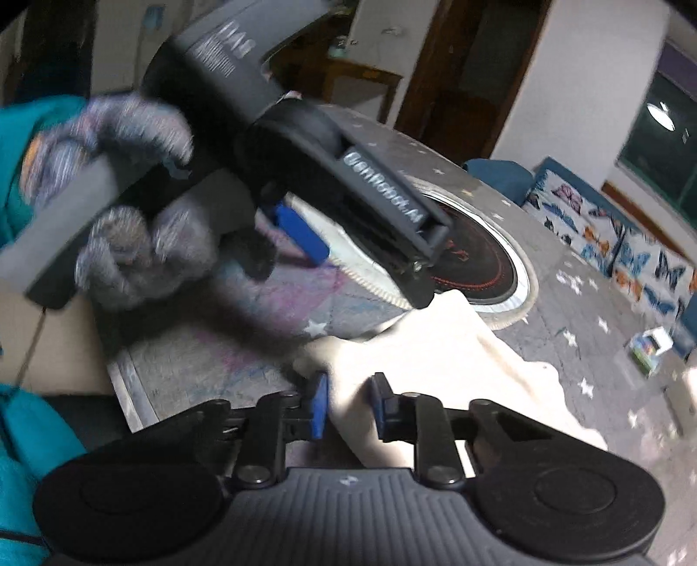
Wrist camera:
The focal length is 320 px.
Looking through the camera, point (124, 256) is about 9.8 centimetres away.
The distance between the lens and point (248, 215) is 14.4 centimetres.
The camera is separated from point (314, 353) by 17.3 centimetres.
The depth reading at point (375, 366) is 17.2 centimetres.
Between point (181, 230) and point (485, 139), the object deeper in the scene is point (485, 139).
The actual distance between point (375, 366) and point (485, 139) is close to 242.7 centimetres.
